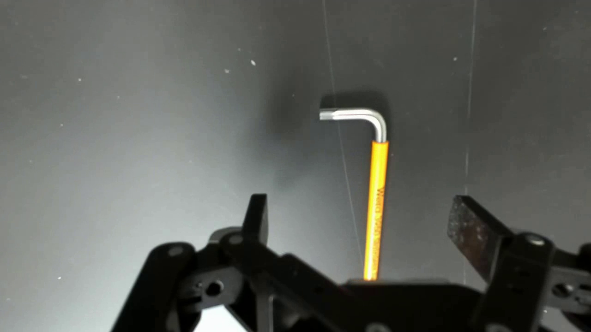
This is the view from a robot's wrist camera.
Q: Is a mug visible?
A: nope
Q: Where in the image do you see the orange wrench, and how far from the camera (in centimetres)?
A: (x=376, y=198), 18.3 cm
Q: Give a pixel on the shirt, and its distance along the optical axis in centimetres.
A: no shirt visible
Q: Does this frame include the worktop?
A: yep
